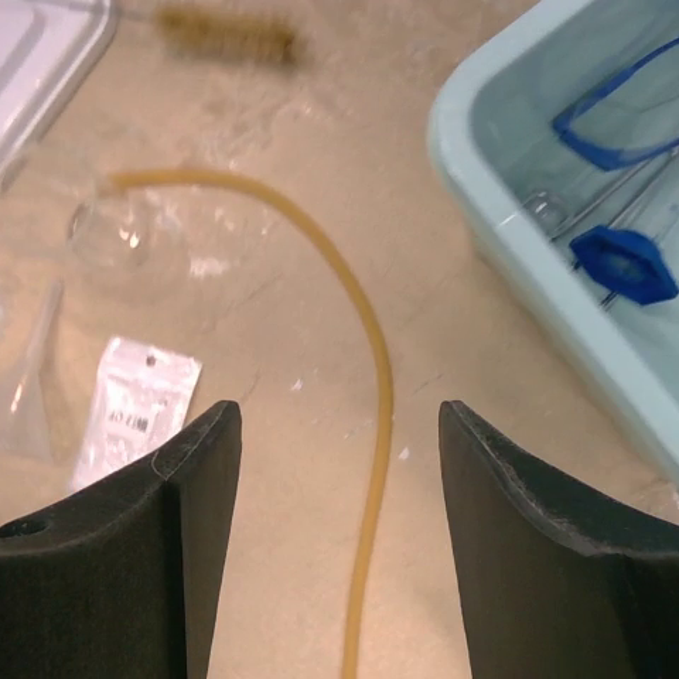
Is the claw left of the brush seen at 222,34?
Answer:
nope
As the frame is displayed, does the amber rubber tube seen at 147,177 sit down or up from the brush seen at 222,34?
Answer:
down
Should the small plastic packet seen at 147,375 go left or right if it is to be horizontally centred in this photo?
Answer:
right
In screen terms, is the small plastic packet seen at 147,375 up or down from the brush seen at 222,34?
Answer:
down
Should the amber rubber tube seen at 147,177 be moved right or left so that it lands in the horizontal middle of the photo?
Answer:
right
